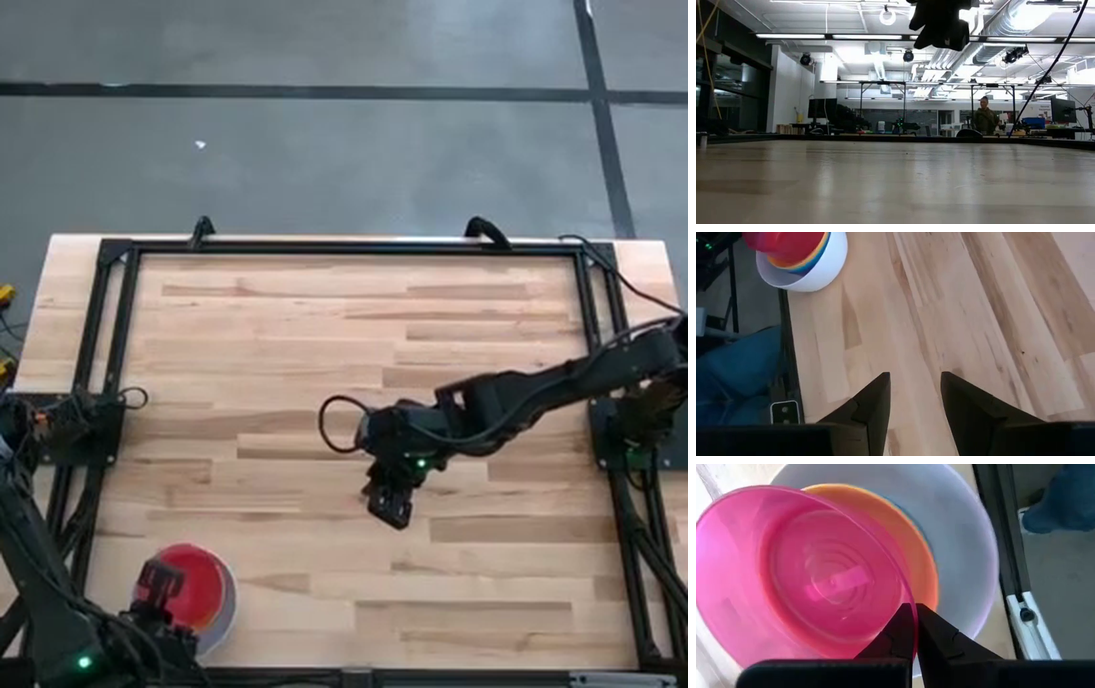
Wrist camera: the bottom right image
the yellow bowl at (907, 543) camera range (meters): 0.115
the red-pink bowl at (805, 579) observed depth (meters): 0.132
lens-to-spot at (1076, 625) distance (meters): 0.970
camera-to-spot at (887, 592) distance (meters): 0.123
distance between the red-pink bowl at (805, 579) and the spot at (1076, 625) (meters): 1.226
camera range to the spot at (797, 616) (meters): 0.139
